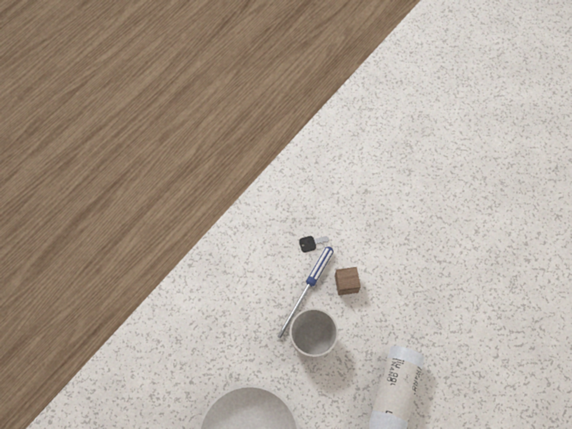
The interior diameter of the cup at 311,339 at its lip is 5.4 cm.
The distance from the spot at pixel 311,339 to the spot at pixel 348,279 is 8.9 cm.
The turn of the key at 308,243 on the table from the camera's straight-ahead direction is 75 deg.
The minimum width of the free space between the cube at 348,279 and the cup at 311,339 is 3.9 cm.
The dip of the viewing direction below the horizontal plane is 66 deg.
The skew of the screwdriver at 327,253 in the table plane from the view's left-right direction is 60 deg.
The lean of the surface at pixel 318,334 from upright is 90 deg.
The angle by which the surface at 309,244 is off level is 0 deg.
